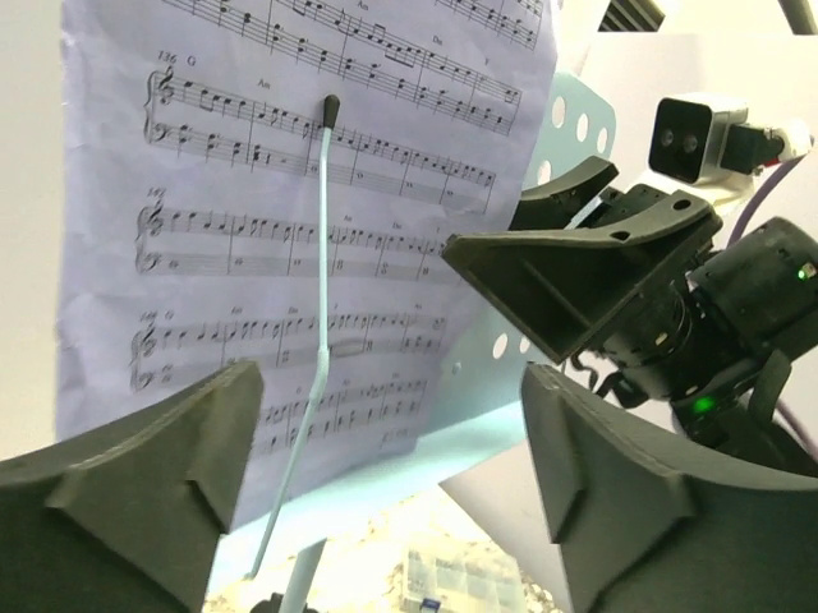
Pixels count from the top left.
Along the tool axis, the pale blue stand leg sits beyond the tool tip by 2 cm.
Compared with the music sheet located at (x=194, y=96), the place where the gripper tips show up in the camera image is lower.
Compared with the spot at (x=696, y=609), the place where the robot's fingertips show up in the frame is higher.
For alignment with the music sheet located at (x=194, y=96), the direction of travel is left.
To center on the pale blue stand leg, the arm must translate left.
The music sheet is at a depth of 17 cm.
